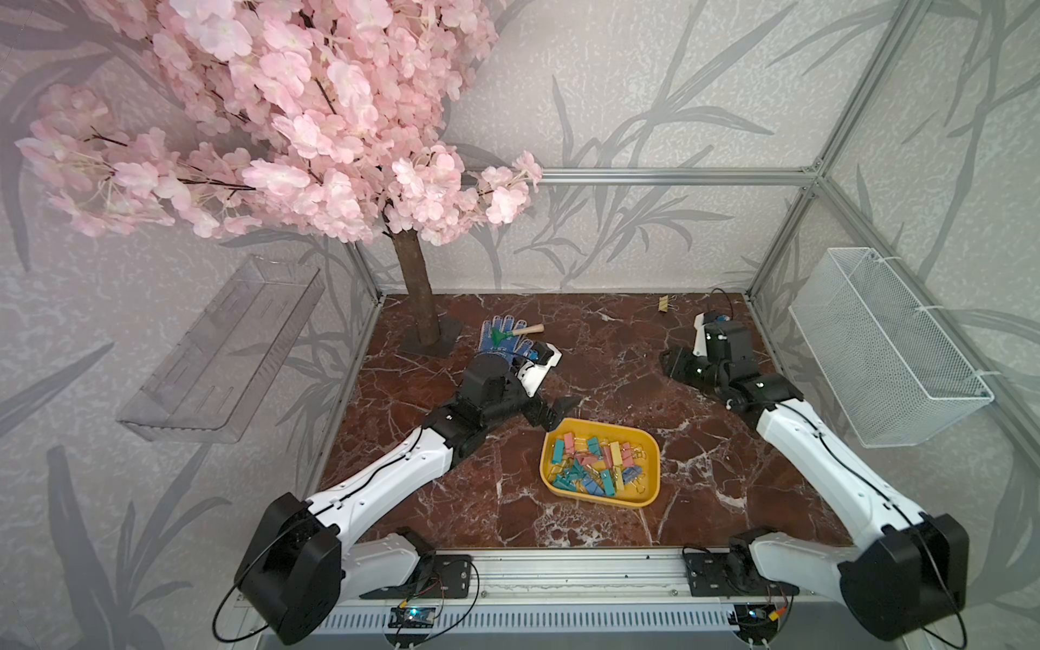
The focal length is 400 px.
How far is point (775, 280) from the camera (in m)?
1.178
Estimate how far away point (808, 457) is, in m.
0.489
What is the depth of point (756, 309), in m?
1.258
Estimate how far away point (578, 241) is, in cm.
113.8
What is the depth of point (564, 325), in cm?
115.8
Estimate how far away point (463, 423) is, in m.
0.607
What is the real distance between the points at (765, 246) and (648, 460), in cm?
71.9
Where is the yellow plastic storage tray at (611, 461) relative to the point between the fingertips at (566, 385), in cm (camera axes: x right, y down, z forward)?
10.2, 18.1, 10.1
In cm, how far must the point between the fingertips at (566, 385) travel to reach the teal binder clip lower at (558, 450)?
19.9
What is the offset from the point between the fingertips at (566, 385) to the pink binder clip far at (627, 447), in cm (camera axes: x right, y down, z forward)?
14.0, 15.4, 11.2
